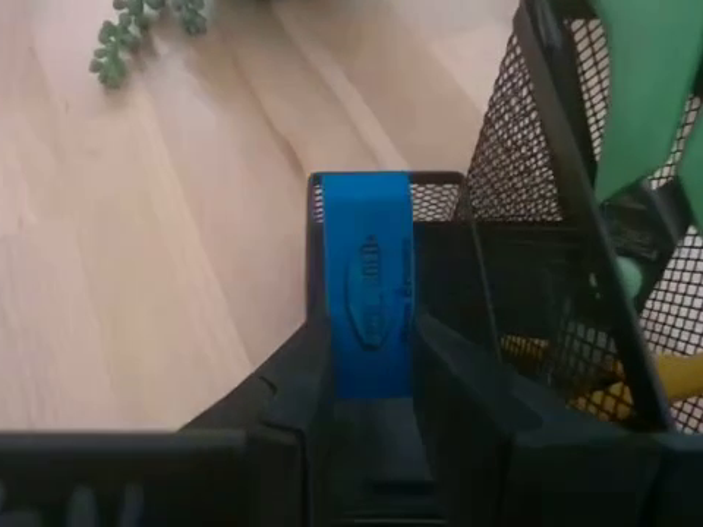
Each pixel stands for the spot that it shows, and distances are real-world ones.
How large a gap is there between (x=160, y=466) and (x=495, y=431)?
4.7 cm

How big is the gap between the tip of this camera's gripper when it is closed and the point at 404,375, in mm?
11

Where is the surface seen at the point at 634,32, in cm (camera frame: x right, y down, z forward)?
(5.9, -4.8, 10.2)

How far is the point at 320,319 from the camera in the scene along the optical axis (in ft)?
0.330

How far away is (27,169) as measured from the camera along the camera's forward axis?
0.205 meters

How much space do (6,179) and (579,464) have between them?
239 millimetres

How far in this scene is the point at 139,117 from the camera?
22.1 centimetres

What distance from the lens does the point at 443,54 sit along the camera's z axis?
0.245m

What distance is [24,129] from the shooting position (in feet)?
0.707

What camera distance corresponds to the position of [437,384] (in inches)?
3.50

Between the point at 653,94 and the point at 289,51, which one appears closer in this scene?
the point at 653,94

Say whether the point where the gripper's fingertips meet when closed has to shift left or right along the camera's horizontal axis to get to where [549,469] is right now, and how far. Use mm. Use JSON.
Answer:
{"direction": "right", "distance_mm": 17}

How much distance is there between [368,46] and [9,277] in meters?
0.197

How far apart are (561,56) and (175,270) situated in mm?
146

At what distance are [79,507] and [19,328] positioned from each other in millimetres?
169

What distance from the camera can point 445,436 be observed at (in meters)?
0.085

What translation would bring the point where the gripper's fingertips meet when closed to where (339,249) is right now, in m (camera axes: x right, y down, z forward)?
(-0.008, -0.021, -0.008)

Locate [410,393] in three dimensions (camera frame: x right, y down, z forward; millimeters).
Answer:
(13, 28, 103)

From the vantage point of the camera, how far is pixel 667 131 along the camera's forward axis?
102mm

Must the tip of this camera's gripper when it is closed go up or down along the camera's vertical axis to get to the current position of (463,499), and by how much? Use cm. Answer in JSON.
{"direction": "down", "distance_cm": 2.0}

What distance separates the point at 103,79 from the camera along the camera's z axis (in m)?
0.231

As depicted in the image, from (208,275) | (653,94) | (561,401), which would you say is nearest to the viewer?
(561,401)

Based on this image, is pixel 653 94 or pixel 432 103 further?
pixel 432 103

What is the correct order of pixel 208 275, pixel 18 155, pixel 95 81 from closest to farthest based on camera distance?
1. pixel 208 275
2. pixel 18 155
3. pixel 95 81

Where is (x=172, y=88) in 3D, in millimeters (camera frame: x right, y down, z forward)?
(-88, -86, 230)

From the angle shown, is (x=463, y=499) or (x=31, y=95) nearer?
(x=463, y=499)

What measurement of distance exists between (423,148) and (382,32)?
0.081 metres
